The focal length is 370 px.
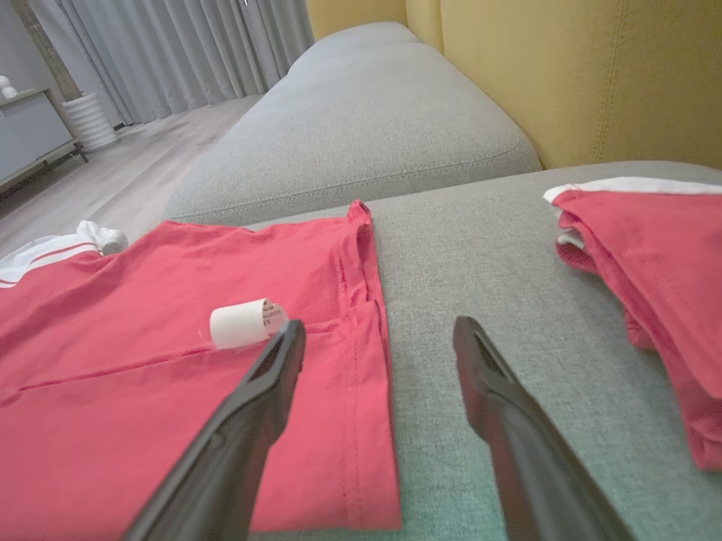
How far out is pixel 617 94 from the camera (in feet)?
1.27

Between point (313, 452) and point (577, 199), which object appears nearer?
point (313, 452)

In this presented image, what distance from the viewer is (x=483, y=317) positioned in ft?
0.60

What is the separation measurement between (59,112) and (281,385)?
3281mm

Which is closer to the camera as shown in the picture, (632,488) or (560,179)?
(632,488)

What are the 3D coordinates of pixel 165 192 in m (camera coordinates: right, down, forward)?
(-0.875, -0.347, 1.712)

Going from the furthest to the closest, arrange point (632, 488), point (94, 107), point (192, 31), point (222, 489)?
point (192, 31)
point (94, 107)
point (632, 488)
point (222, 489)

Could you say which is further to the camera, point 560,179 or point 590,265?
point 560,179

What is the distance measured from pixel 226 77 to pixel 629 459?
12.586 ft

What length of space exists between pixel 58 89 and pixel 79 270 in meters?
3.39

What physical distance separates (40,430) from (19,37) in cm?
372.4

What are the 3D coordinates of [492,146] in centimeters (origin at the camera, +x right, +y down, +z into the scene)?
(16.5, -15.6, 47.3)

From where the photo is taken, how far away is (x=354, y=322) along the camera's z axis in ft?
0.57

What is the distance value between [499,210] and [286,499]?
0.765 feet

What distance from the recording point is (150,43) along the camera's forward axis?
10.451 feet

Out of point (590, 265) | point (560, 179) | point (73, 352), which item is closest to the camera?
point (590, 265)

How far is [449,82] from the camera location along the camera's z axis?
712 mm

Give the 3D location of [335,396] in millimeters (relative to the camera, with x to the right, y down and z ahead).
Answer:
(-11, 51, 147)

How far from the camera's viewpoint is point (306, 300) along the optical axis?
203mm

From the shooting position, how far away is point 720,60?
0.34m

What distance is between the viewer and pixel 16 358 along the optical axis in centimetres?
22.0

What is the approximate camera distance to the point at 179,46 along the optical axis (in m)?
3.20

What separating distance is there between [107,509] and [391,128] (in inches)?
20.21
